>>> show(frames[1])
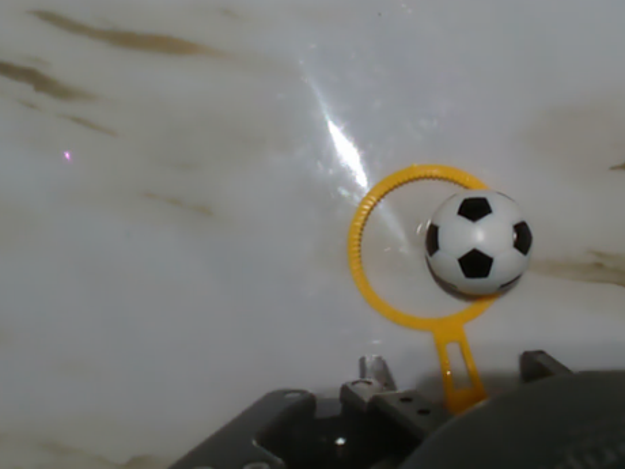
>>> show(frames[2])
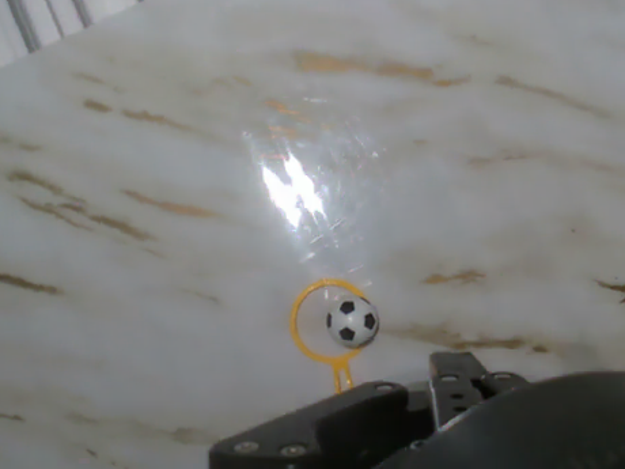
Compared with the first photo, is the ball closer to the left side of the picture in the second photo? yes
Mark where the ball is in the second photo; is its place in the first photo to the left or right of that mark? right
